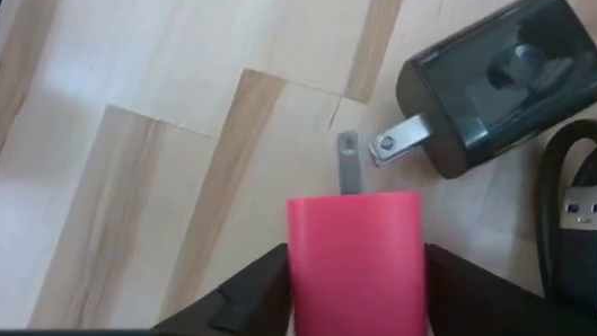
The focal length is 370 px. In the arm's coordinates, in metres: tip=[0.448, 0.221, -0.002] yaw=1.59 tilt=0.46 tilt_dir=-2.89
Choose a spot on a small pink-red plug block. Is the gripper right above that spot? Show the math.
Small pink-red plug block: pixel (354, 275)
Where the gripper would land: (357, 256)
Offset right in the image ≈ 0.000 m
Offset up in the image ≈ -0.003 m
Image right, in the arm's axes = (cos(yaw), sin(yaw)) = (cos(1.59), sin(1.59)) = (-0.019, 1.000)
Image up, in the arm's axes = (-sin(yaw), cos(yaw)) = (-1.000, -0.019)
Move = offset right * image right + offset up * image up = 0.000 * (-0.019, 1.000) + (-0.003) * (-1.000, -0.019) = (0.003, 0.000) m
Goal = tip + move = (0.448, 0.221) + (0.003, 0.000) = (0.451, 0.221) m
Length of the move = sqrt(0.003^2 + 0.000^2) = 0.003 m
Lined up (within 0.02 m)? 0.003 < 0.02, so yes
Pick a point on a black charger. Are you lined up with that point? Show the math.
Black charger: pixel (502, 85)
Where the gripper would land: (357, 256)
Offset right in the image ≈ 0.034 m
Offset up in the image ≈ 0.041 m
Image right, in the arm's axes = (cos(yaw), sin(yaw)) = (cos(1.59), sin(1.59)) = (-0.019, 1.000)
Image up, in the arm's axes = (-sin(yaw), cos(yaw)) = (-1.000, -0.019)
Move = offset right * image right + offset up * image up = 0.034 * (-0.019, 1.000) + 0.041 * (-1.000, -0.019) = (-0.042, 0.033) m
Goal = tip + move = (0.448, 0.221) + (-0.042, 0.033) = (0.406, 0.254) m
Length of the move = sqrt((-0.042)^2 + 0.033^2) = 0.053 m
Lined up (within 0.02 m)? 0.053 >= 0.02, so no
